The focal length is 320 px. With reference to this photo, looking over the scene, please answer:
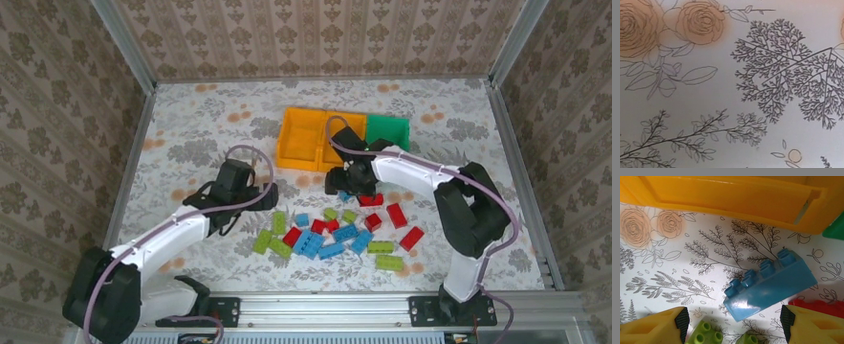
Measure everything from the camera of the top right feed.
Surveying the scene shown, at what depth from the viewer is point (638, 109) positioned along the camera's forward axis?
0.163 meters

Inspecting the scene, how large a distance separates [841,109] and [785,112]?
3.5 centimetres

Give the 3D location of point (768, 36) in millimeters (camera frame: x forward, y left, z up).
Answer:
(188, -21, 28)

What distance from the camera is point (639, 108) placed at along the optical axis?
6.43 inches

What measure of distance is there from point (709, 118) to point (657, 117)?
27 millimetres

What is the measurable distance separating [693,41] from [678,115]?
0.138 feet

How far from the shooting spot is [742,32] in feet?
0.604

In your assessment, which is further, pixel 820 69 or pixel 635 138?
pixel 820 69

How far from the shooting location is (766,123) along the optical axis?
17.8cm

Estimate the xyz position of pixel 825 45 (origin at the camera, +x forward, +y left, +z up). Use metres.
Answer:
(0.195, -0.056, 0.023)

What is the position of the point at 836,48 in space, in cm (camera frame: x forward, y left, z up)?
(19.6, -6.2, 2.2)

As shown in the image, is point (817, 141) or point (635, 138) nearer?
point (635, 138)

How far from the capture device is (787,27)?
191 millimetres

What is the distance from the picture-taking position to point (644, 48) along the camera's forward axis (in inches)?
6.65

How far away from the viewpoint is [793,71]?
187 millimetres

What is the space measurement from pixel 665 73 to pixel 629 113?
2.9 centimetres

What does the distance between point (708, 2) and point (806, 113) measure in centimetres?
8.4

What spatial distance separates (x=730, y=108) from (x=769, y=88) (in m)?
0.025

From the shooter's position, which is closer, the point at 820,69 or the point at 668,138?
the point at 668,138

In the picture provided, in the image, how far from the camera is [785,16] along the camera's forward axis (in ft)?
0.630

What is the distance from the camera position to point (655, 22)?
0.173 meters
